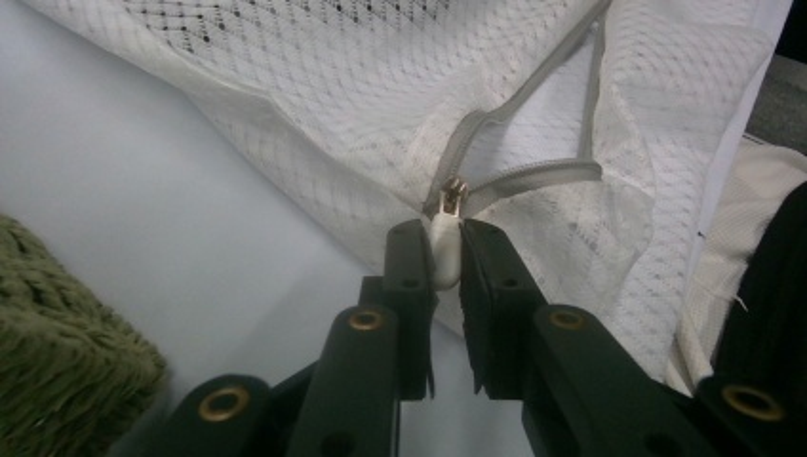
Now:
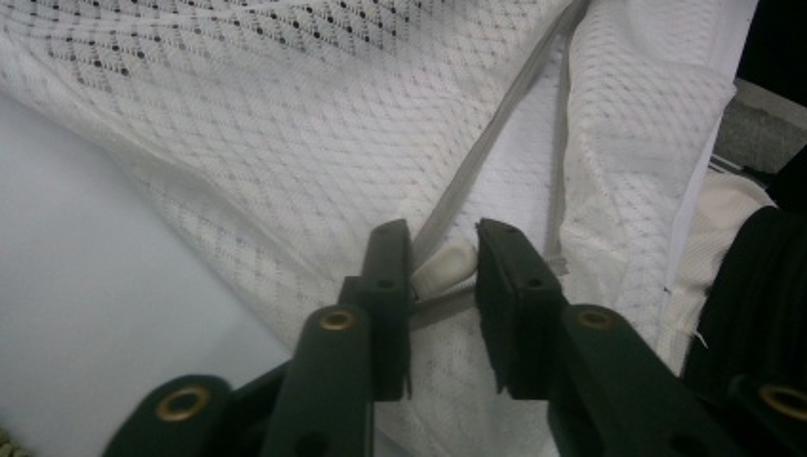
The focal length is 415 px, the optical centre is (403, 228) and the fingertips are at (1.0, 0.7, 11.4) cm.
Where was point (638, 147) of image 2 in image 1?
[670, 99]
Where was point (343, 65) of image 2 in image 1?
[388, 39]
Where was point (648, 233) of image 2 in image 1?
[681, 180]
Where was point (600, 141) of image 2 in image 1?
[631, 92]
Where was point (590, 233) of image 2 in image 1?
[619, 172]
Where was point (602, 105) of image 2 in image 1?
[635, 60]
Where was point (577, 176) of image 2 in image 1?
[607, 125]
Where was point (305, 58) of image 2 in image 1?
[356, 27]
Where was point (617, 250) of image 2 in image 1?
[647, 187]
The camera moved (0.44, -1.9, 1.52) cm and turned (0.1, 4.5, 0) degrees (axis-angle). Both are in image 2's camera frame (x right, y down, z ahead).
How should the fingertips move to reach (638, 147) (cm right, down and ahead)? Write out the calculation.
In image 1: (670, 99)
Lens distortion: small
With the camera's turn undone = (670, 99) rotated by (-0.1, -4.5, 0) degrees = (626, 106)
Shift in y = 106 − 147 = -41 px
Pixels from centre = 106 − 228 = -122 px
Depth = (focal length × move down − pixels from centre × move ahead) ÷ shift = (415 × (-1.9) − (-122) × 1.52) ÷ (-41) = (-788.5 − (-185.44)) ÷ (-41) = -603.06 ÷ (-41) = 14.7 cm
Right of the camera = (x − centre x) × depth ÷ focal length = (638 − 403) × 14.7 ÷ 415 = 8.3 cm
Down from the camera = (y − centre y) × depth ÷ focal length = (147 − 228) × 14.7 ÷ 415 = -2.9 cm
Offset = (right, down, depth) − fingertips = (8.3, -2.9, 14.7) − (1.0, 0.7, 11.4) = (7.3, -3.6, 3.3) cm
Between the fingers? no
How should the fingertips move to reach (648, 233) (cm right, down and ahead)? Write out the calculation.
In image 1: (681, 180)
Lens distortion: small
With the camera's turn undone = (681, 180) rotated by (-0.1, -4.5, 0) degrees = (636, 183)
Shift in y = 183 − 233 = -50 px
Pixels from centre = 183 − 228 = -45 px
Depth = (focal length × move down − pixels from centre × move ahead) ÷ shift = (415 × (-1.9) − (-45) × 1.52) ÷ (-50) = (-788.5 − (-68.4)) ÷ (-50) = -720.1 ÷ (-50) = 14.4 cm
Right of the camera = (x − centre x) × depth ÷ focal length = (648 − 403) × 14.4 ÷ 415 = 8.5 cm
Down from the camera = (y − centre y) × depth ÷ focal length = (233 − 228) × 14.4 ÷ 415 = 0.2 cm
Offset = (right, down, depth) − fingertips = (8.5, 0.2, 14.4) − (1.0, 0.7, 11.4) = (7.5, -0.5, 3.0) cm
Between the fingers? no
